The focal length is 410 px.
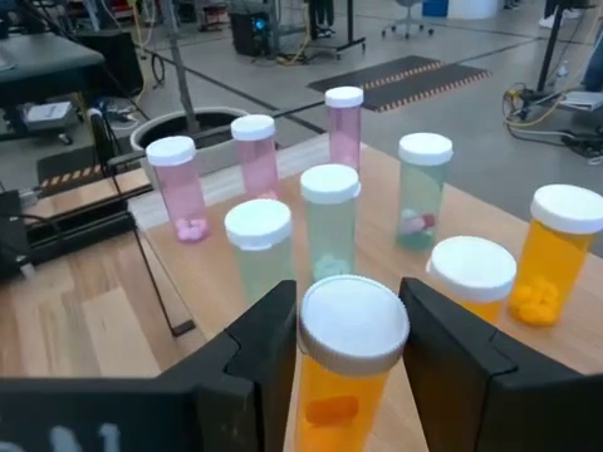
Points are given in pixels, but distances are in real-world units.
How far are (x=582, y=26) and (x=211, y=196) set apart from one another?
13.204ft

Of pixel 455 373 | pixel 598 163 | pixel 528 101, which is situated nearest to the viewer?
pixel 455 373

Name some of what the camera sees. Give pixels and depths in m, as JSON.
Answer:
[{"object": "orange bottle", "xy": [349, 364], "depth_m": 0.086}, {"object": "white cap", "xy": [352, 319], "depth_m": 0.092}]

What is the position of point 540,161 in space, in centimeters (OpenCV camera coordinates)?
(136.0, -36.7, 227.6)

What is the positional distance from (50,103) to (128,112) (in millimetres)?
581

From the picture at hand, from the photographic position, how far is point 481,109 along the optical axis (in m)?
2.967

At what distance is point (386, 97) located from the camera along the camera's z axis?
3.289m

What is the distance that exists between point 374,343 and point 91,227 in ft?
1.685

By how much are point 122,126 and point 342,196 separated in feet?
11.126

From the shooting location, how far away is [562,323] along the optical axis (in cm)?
18.3

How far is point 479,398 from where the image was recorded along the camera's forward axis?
62mm

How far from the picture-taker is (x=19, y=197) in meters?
0.586

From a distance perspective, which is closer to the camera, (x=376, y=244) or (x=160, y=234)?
(x=376, y=244)

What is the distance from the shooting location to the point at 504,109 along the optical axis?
2912 mm

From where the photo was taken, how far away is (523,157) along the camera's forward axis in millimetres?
2320

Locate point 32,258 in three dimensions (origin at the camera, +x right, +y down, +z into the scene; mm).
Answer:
(-317, 38, 476)

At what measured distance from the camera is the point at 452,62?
4002 millimetres

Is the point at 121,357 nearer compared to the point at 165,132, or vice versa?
the point at 121,357
